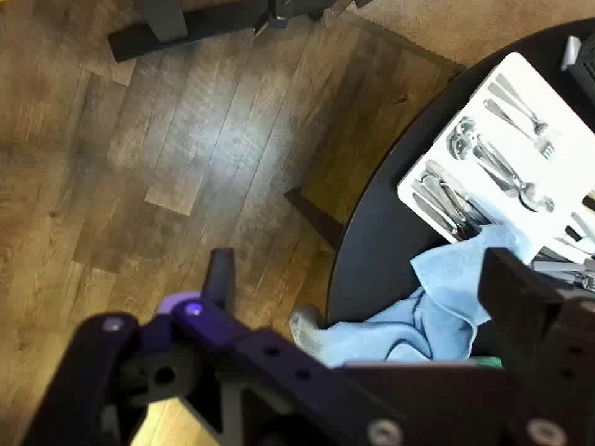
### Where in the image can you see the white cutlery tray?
(565, 173)

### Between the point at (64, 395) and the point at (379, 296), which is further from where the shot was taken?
the point at (379, 296)

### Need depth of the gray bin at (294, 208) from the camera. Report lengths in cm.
not in view

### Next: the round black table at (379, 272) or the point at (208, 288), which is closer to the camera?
the point at (208, 288)

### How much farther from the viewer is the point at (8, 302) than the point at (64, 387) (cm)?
~106.9 cm

